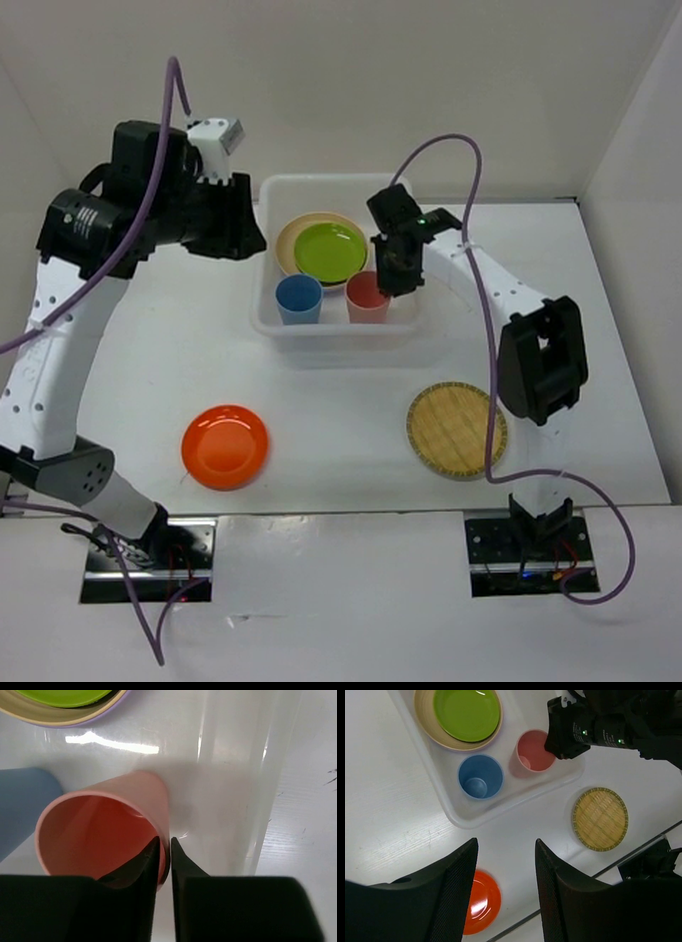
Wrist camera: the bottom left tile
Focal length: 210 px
(1) Can you see if the pink-red cup at (100, 826) is left of the fingertips? True or false?
Solution: true
(2) How far in front of the tool tip does the pink-red cup at (100, 826) sit along the gripper's pointing direction, ignoring sideways offset in centimetres?
Solution: 3.5 centimeters
